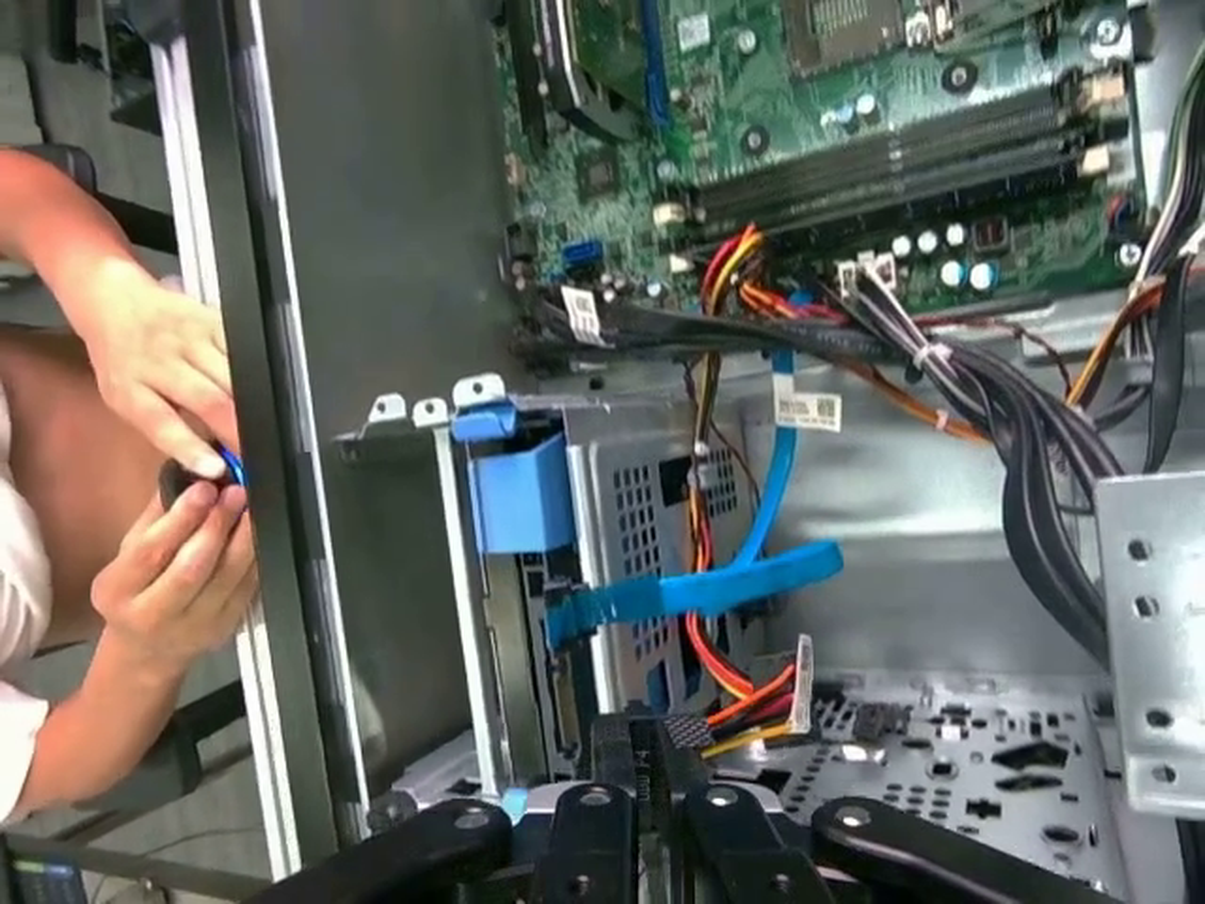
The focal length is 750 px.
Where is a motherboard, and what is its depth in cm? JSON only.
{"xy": [944, 140], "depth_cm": 25.7}
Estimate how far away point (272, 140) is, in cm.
21.9
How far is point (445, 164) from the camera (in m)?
0.314
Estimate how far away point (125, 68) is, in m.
1.574
